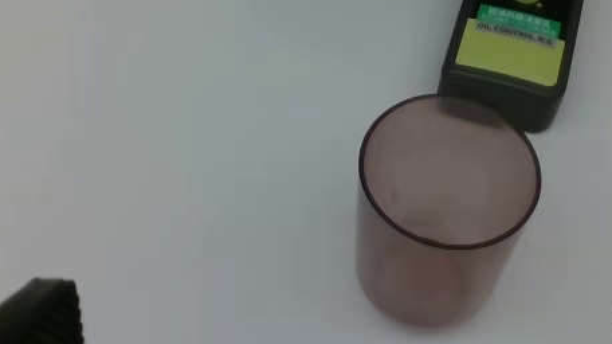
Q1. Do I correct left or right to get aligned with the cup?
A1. right

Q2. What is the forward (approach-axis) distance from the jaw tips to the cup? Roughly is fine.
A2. 22 cm

